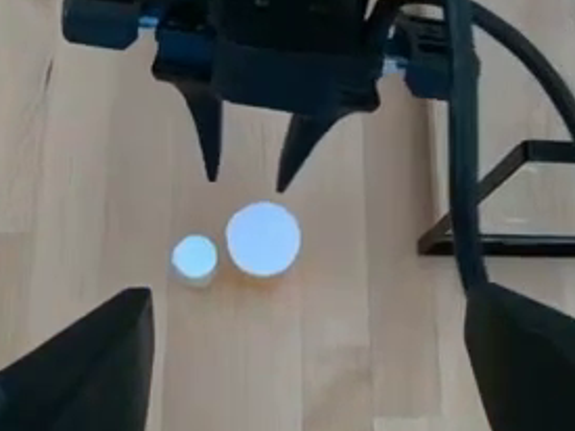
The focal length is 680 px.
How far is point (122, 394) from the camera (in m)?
0.085
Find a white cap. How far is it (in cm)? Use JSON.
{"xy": [260, 231], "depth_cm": 41.3}
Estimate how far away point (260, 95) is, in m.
0.250
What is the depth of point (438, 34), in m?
0.296
